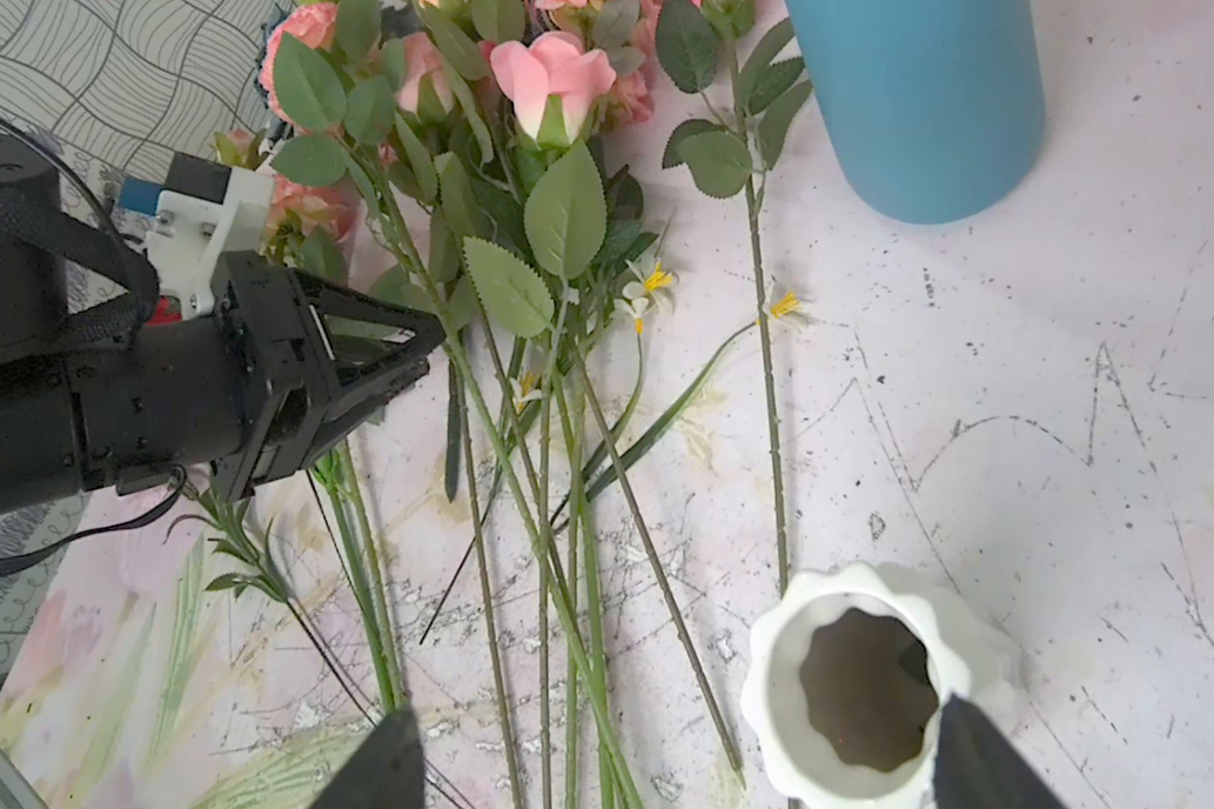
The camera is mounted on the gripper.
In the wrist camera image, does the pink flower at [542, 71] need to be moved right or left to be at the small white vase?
Right

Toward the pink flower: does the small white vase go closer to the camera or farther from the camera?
Farther

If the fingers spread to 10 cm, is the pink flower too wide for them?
No

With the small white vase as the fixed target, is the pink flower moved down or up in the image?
Down

